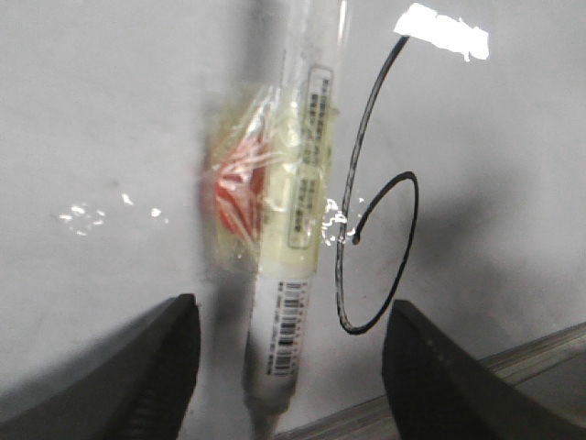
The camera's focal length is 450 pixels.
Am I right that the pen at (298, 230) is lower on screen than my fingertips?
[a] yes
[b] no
[b] no
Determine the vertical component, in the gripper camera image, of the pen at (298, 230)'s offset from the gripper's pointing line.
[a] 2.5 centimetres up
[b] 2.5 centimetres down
[a] 2.5 centimetres up
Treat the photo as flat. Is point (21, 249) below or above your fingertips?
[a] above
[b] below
[a] above
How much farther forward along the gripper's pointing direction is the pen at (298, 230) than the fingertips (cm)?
0.7 centimetres.
